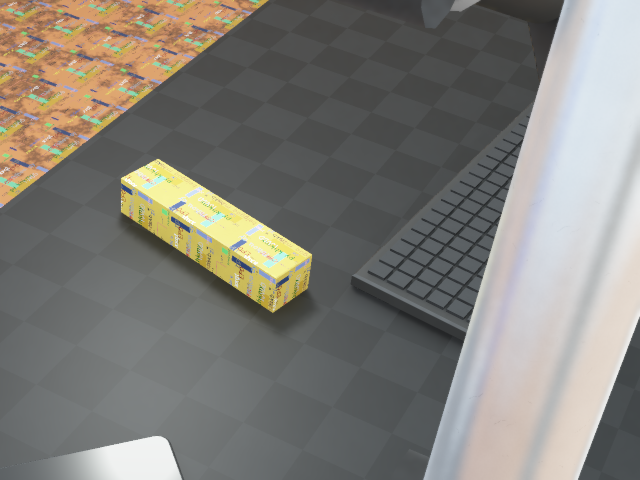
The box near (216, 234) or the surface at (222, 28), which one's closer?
box near (216, 234)

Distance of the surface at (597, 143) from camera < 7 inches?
nope

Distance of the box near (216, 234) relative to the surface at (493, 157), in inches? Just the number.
12.6

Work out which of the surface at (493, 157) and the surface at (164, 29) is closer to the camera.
surface at (493, 157)

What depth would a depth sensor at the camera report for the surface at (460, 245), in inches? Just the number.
40.0

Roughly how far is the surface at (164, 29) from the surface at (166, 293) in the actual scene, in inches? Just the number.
92.8

